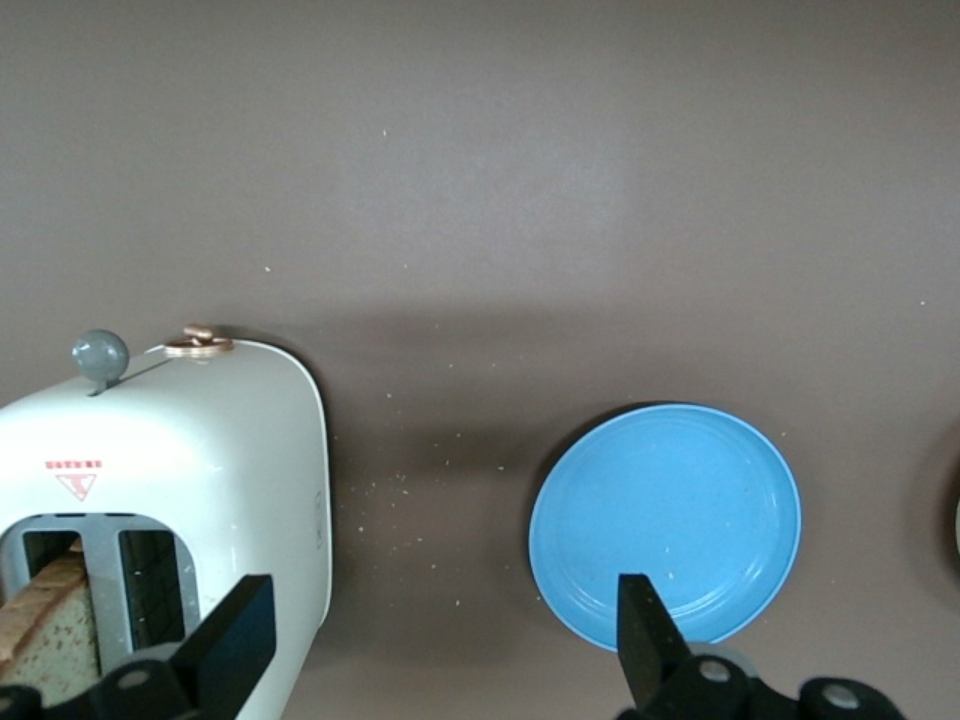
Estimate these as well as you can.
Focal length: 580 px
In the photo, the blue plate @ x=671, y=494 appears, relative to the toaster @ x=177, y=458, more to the right.
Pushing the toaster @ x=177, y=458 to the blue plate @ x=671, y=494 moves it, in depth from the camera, farther
